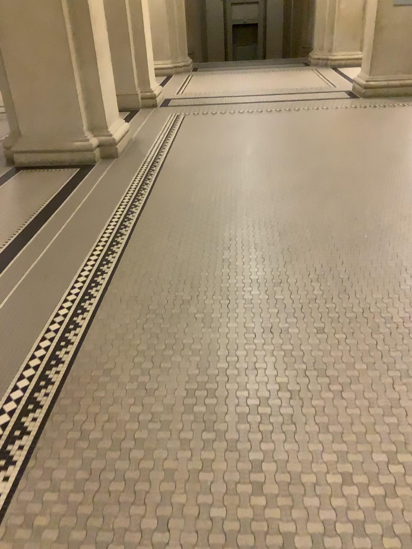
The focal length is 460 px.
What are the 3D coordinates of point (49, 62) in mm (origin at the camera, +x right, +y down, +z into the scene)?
(-1410, -1869, 4129)

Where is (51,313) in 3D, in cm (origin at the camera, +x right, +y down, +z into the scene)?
(-77, 22, 229)

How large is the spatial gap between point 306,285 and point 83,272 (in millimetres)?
1258

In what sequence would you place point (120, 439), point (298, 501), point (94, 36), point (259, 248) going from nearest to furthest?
point (298, 501)
point (120, 439)
point (259, 248)
point (94, 36)

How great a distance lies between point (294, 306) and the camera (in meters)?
2.24

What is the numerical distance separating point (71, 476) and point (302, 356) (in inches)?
39.5

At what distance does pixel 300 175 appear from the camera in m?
3.93

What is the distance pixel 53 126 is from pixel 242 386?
3.58 meters

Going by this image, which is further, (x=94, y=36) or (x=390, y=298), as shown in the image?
(x=94, y=36)

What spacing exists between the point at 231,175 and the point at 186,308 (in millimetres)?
2046

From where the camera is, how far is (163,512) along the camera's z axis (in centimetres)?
135

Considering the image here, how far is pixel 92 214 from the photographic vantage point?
3400 millimetres

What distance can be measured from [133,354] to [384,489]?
3.58 feet

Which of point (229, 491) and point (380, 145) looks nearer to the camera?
point (229, 491)

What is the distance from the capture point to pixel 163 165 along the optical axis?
4371 millimetres

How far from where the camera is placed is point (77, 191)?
389 cm

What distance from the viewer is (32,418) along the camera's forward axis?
1.70 metres

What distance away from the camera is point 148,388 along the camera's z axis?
1.80 meters

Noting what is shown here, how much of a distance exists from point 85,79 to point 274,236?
261 cm

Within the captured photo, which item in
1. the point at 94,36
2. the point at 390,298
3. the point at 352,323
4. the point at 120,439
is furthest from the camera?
the point at 94,36

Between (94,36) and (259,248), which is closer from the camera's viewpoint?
(259,248)

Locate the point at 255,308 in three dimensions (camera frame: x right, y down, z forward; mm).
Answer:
(247, 198, 2238)

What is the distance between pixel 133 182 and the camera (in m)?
3.99
